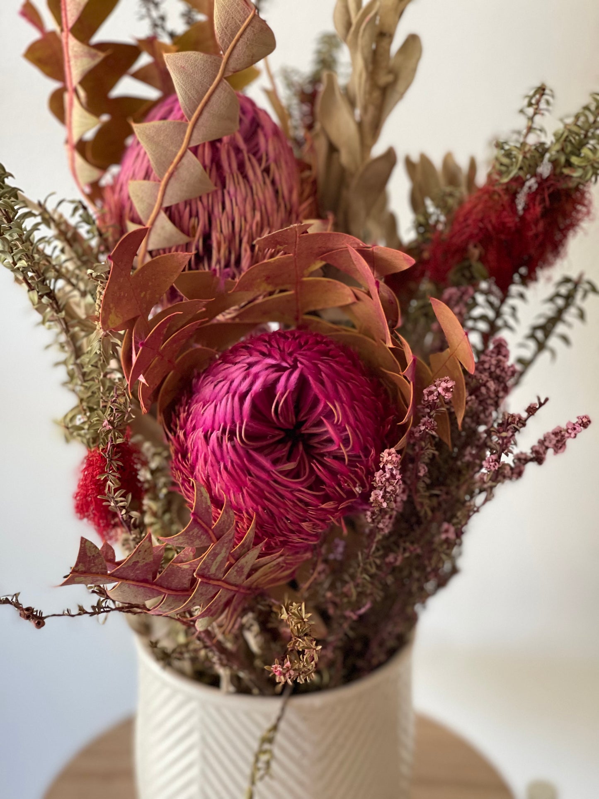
the vase rim max extent: 119 mm
depth reading for the vase rim: 532 mm
3D dist the dried heather-like sprig at (297, 648) to the vase rim at (274, 700): 140 mm
the magenta protea bloom at (283, 434) width: 79 mm
true width of the small red bottlebrush bud at (511, 228): 45 mm
the small red bottlebrush bud at (511, 228) real-world length: 74 mm
d(the small red bottlebrush bud at (511, 228), the copper-colored leaf stem at (187, 134)): 138 mm
